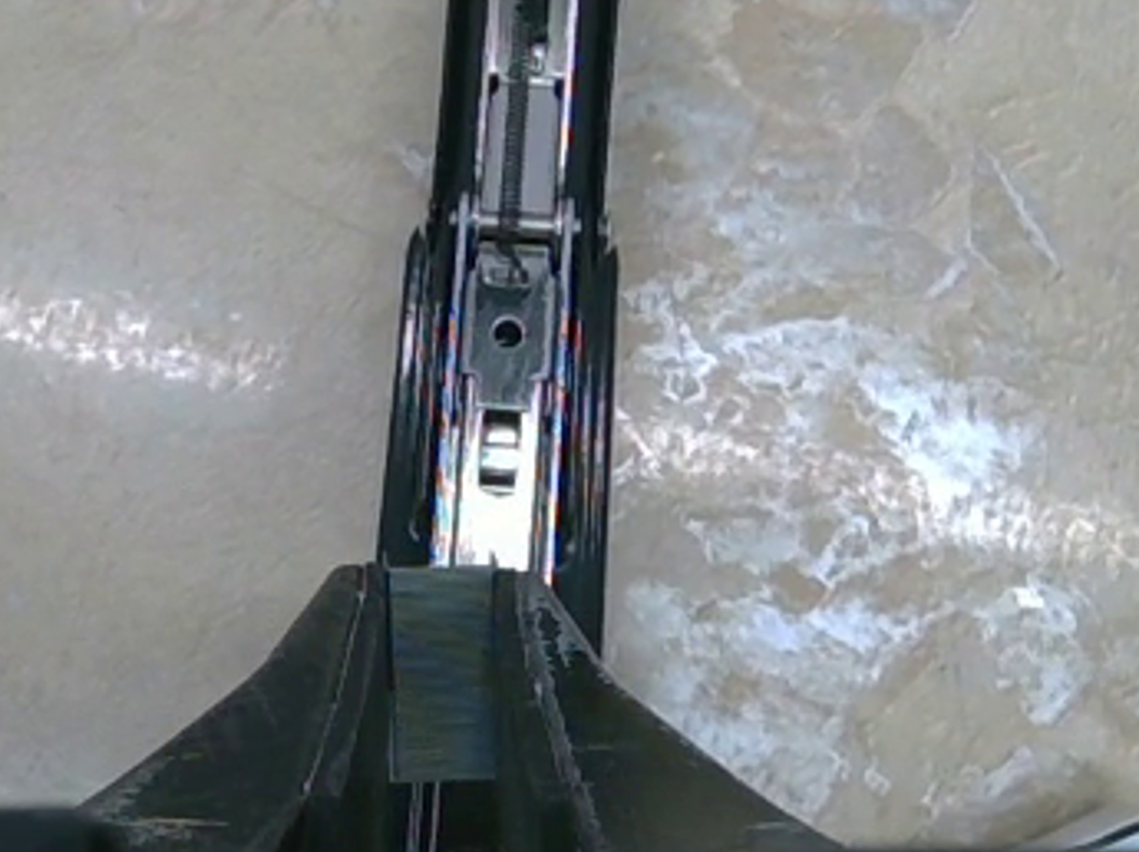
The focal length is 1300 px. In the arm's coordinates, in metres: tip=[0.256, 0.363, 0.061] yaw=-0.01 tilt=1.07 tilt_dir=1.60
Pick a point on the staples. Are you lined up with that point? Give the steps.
Staples: at (460, 685)
Spot straight below the gripper: (443, 602)
Gap right in the picture ≈ 0.002 m
Gap up in the picture ≈ -0.010 m
Picture right, in the arm's axes = (cos(yaw), sin(yaw)) = (cos(-0.01), sin(-0.01)) = (1.000, -0.010)
Picture up, in the arm's axes = (-sin(yaw), cos(yaw)) = (0.010, 1.000)
Move = gap right × picture right + gap up × picture up = 0.002 × (1.000, -0.010) + (-0.010) × (0.010, 1.000) = (0.002, -0.010) m
New position = tip + move = (0.256, 0.363) + (0.002, -0.010) = (0.258, 0.353) m
Distance to move = √(0.002² + (-0.010)²) = 0.010 m
Lined up (within 0.02 m)? 0.010 < 0.02, so yes
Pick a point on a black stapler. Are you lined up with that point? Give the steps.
Black stapler: at (519, 130)
Spot straight below the gripper: (443, 602)
Gap right in the picture ≈ 0.009 m
Gap up in the picture ≈ 0.064 m
Picture right, in the arm's axes = (cos(yaw), sin(yaw)) = (cos(-0.01), sin(-0.01)) = (1.000, -0.010)
Picture up, in the arm's axes = (-sin(yaw), cos(yaw)) = (0.010, 1.000)
Move = gap right × picture right + gap up × picture up = 0.009 × (1.000, -0.010) + 0.064 × (0.010, 1.000) = (0.010, 0.064) m
New position = tip + move = (0.256, 0.363) + (0.010, 0.064) = (0.266, 0.427) m
Distance to move = √(0.010² + 0.064²) = 0.065 m
Lined up (within 0.02 m)? 0.065 ≥ 0.02, so no
